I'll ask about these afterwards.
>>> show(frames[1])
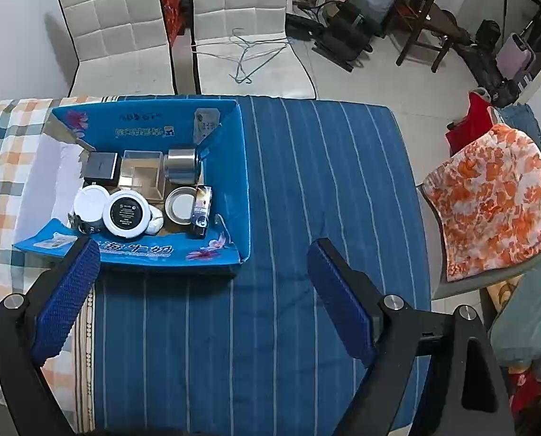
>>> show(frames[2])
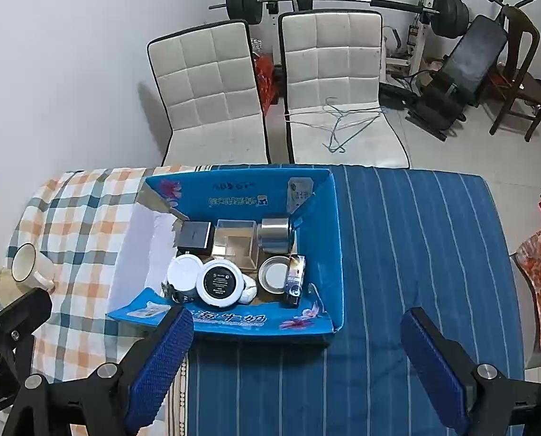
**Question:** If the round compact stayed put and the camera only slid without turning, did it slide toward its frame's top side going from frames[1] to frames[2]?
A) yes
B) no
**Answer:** A)

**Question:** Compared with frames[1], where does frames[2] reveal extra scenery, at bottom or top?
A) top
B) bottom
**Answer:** A)

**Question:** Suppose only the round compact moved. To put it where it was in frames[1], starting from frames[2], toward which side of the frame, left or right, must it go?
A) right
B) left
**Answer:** B)

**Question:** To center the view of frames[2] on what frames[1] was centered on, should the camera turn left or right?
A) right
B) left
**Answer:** A)

